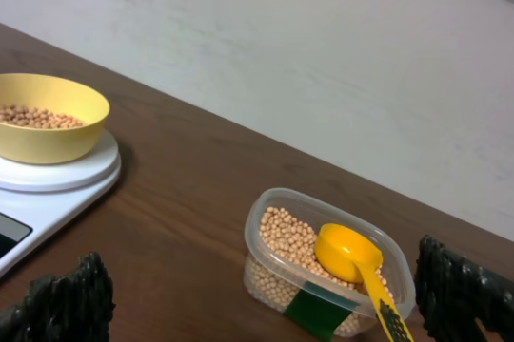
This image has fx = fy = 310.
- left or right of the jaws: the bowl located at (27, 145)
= left
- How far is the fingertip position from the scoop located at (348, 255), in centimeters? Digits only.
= 21.8
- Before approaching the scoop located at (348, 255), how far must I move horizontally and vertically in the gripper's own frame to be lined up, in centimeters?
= 8.8 right, 12.2 down
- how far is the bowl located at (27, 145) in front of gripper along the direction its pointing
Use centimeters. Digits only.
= 16.9
